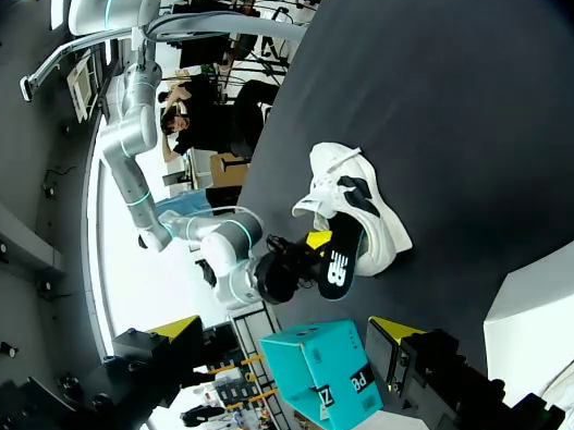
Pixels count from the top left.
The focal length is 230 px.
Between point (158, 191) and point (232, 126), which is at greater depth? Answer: point (158, 191)
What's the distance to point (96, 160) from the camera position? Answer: 2.91 metres
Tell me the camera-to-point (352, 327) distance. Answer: 0.50 metres
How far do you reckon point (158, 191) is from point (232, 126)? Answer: 2.50 metres
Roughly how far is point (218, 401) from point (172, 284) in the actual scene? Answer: 1.83 metres
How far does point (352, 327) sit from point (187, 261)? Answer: 3.10 metres
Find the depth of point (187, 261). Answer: 3.11 metres
